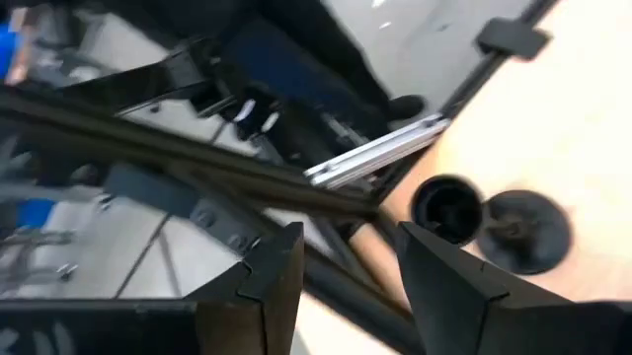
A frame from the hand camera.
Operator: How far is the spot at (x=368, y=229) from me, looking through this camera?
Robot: 34.1 cm
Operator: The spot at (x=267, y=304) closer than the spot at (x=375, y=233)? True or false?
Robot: true
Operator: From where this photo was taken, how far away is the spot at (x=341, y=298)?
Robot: 17.7 cm
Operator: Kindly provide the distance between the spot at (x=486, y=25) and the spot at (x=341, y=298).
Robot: 29.2 cm
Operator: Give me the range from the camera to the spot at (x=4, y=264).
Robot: 359.8 cm
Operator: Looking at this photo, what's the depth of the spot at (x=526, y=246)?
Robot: 24.7 cm
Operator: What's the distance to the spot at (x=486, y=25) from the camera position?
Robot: 30.6 cm
